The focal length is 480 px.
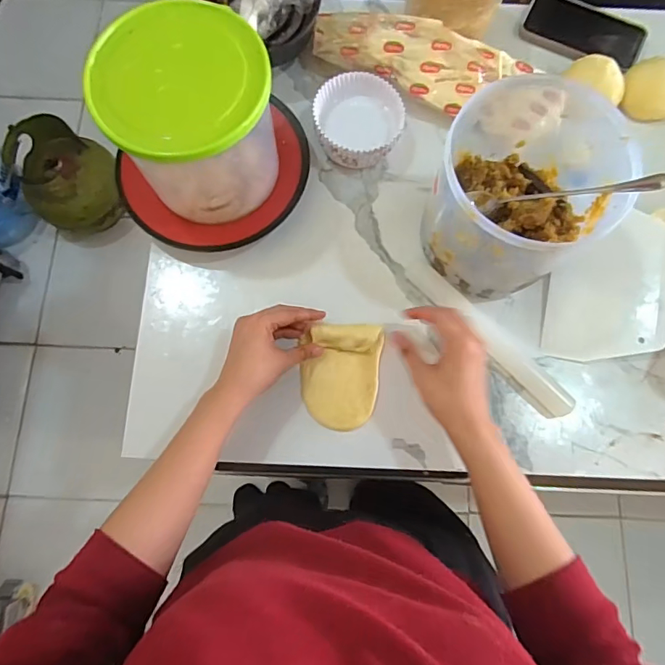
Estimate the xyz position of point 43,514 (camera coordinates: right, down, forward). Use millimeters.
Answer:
(-763, 480, 1277)

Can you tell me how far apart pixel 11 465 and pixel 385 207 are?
1274 millimetres

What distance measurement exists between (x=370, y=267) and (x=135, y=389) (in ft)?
0.95

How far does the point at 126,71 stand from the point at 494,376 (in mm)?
454

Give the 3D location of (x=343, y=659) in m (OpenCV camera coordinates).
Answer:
(0.005, 0.156, 0.230)

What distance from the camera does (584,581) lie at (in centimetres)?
37.0

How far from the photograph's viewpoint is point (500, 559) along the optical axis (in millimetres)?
386

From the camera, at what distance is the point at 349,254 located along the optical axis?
556 millimetres

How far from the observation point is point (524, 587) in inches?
14.49

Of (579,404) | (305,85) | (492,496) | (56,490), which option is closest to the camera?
(492,496)

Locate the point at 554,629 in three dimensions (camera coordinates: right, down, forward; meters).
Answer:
(0.156, 0.209, 0.338)

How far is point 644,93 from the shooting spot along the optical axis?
573 mm

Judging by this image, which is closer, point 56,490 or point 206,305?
point 206,305

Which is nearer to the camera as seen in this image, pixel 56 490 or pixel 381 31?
pixel 381 31

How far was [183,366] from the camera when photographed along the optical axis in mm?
522

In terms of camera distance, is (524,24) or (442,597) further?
(524,24)

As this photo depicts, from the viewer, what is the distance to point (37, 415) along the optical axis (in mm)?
1325

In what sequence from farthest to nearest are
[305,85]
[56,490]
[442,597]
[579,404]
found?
[56,490] > [305,85] > [579,404] > [442,597]

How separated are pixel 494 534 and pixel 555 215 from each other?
1.024ft

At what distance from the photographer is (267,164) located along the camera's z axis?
536mm

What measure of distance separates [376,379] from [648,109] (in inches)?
18.56

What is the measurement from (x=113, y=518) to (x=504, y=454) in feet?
1.09

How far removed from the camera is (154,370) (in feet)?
1.69
